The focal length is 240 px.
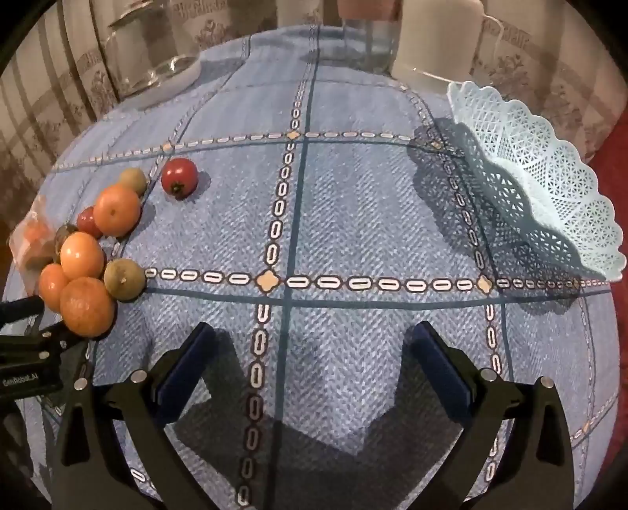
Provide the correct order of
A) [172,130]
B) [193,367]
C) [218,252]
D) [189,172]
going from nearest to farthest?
[193,367] → [218,252] → [189,172] → [172,130]

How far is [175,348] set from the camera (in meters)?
0.107

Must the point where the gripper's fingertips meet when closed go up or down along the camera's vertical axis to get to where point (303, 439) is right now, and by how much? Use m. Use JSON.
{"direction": "down", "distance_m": 0.044}

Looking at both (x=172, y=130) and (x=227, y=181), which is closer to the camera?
(x=227, y=181)

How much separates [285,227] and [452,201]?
4.47 inches

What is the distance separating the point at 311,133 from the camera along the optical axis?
18.6 cm

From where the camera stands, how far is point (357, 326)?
0.355ft

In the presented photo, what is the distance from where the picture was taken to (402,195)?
14.6 cm

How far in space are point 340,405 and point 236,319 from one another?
0.065 meters

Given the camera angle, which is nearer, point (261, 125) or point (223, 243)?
point (223, 243)

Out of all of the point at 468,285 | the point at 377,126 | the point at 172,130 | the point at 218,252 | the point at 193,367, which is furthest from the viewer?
the point at 172,130

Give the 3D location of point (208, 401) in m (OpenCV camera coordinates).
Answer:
(-0.050, 0.070, 0.093)

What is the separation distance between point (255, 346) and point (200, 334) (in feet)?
0.090

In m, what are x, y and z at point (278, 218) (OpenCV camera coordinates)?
(-0.020, -0.023, 0.143)

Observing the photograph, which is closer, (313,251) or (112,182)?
(313,251)

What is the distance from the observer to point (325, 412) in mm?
90

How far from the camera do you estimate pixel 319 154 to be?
0.170m

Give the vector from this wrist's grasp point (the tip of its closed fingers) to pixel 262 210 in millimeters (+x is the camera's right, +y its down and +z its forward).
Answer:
(-31, -65, 18)

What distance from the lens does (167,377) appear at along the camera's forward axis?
0.064m

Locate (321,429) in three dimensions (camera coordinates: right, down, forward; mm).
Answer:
(4, 76, 86)

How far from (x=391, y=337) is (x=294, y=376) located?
0.048 metres

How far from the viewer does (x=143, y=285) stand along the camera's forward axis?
0.404ft

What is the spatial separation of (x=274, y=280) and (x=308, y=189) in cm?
6.5

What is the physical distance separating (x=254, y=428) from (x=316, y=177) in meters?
0.152

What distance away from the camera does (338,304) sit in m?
0.115

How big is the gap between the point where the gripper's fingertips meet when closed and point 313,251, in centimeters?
3.9

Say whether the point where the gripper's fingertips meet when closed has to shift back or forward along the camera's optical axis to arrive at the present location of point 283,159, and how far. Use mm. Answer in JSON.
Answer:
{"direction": "forward", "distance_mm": 42}
